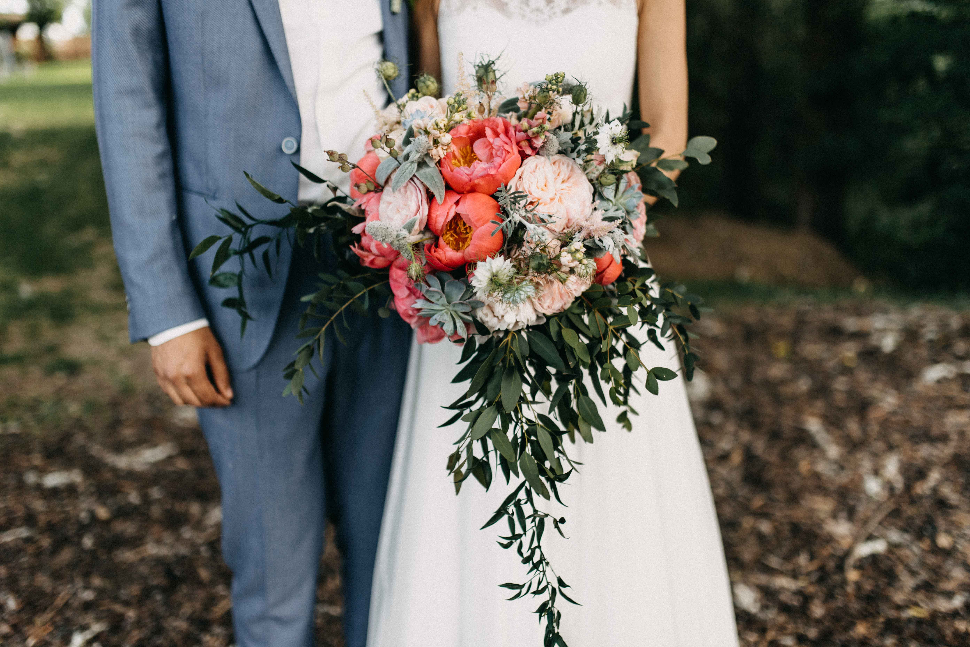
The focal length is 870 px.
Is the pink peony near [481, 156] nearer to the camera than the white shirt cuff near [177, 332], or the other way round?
the pink peony
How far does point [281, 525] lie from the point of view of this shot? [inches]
54.3 in
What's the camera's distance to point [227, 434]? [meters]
1.348 m
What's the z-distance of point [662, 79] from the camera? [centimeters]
135.4 cm
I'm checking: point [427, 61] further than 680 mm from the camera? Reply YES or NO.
YES
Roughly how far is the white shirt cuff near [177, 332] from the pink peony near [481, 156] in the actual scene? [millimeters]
525 mm
